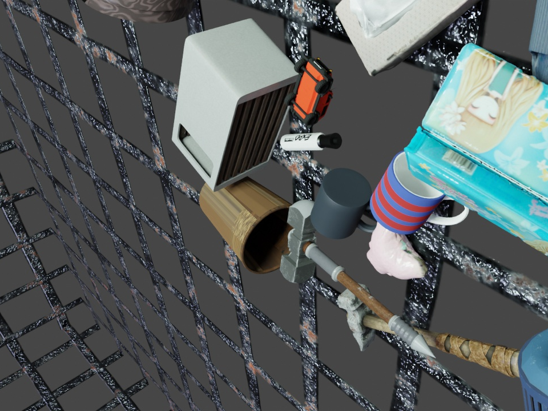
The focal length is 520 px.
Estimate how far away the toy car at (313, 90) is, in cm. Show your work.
Endpoints: (318, 58), (303, 123)
Real size ≈ 8.9 cm
Size in the image = √((318 - 303)² + (123 - 58)²) = 67 px
Depth = focal length · real size / size in the image = 520 · 8.9 / 67 = 69.1 cm
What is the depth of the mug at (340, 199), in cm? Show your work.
Endpoints: (353, 170), (328, 238)
Real size ≈ 10.4 cm
Size in the image = √((353 - 328)² + (238 - 170)²) = 72 px
Depth = focal length · real size / size in the image = 520 · 10.4 / 72 = 75.1 cm
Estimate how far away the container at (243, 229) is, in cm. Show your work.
Endpoints: (206, 183), (272, 271)
Real size ≈ 19.2 cm
Size in the image = √((272 - 206)² + (271 - 183)²) = 110 px
Depth = focal length · real size / size in the image = 520 · 19.2 / 110 = 90.8 cm
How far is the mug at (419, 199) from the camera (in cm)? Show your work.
Endpoints: (394, 156), (464, 219)
Real size ≈ 11.5 cm
Size in the image = √((464 - 394)² + (219 - 156)²) = 94 px
Depth = focal length · real size / size in the image = 520 · 11.5 / 94 = 63.6 cm
